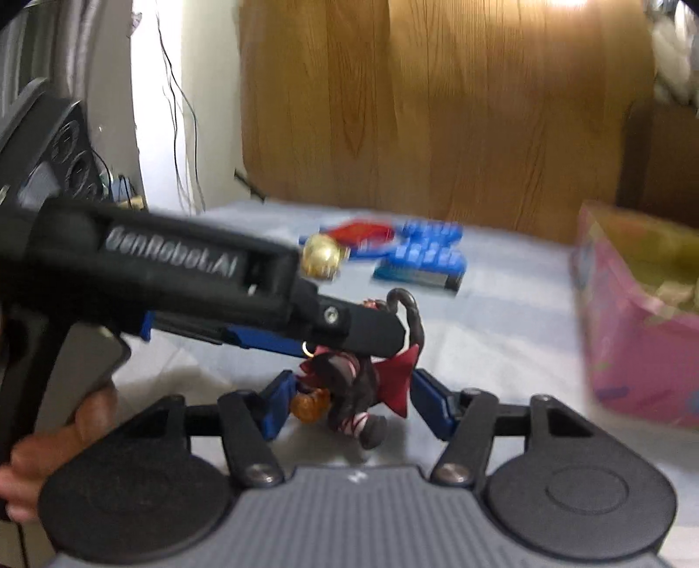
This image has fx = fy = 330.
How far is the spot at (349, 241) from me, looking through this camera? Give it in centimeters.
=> I'd say 33.9 cm.
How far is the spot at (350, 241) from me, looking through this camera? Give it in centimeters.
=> I'd say 33.8 cm.
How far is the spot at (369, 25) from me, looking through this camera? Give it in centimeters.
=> I'd say 36.7 cm.
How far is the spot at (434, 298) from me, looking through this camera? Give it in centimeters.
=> I'd say 25.7 cm.
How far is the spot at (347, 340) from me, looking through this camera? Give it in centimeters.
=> I'd say 11.2 cm.
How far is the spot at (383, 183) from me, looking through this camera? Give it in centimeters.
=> I'd say 50.2 cm.
